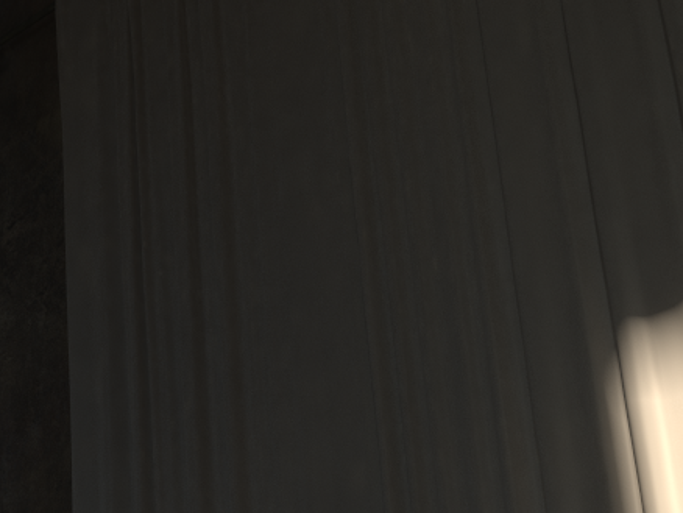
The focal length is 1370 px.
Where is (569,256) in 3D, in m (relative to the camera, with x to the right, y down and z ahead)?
(1.21, -0.01, 7.36)

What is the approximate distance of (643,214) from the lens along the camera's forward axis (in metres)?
7.20

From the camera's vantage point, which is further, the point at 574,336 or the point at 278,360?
the point at 278,360

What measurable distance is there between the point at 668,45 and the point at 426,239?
5.62ft

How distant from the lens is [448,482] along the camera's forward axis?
739cm

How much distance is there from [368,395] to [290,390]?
591mm

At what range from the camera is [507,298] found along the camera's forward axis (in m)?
7.64

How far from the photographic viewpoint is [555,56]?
798cm

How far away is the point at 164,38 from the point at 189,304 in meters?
2.13

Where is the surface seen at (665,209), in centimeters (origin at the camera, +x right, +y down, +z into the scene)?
(166, -26, 711)

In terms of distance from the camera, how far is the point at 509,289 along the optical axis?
7666 mm

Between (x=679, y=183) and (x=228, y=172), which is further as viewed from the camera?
(x=228, y=172)

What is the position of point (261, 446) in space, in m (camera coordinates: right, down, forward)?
(-0.50, 1.14, 8.38)

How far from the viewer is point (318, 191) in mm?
8779

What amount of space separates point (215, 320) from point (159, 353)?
48cm

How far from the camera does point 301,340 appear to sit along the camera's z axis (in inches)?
332

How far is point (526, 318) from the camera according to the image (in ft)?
24.3

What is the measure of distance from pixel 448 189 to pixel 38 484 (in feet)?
12.5

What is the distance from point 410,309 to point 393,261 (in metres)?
0.32

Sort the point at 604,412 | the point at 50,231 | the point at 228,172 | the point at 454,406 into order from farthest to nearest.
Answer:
1. the point at 50,231
2. the point at 228,172
3. the point at 454,406
4. the point at 604,412

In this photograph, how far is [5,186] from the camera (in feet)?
36.8

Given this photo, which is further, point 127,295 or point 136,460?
point 127,295

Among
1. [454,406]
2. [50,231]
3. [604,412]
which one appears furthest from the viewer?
[50,231]
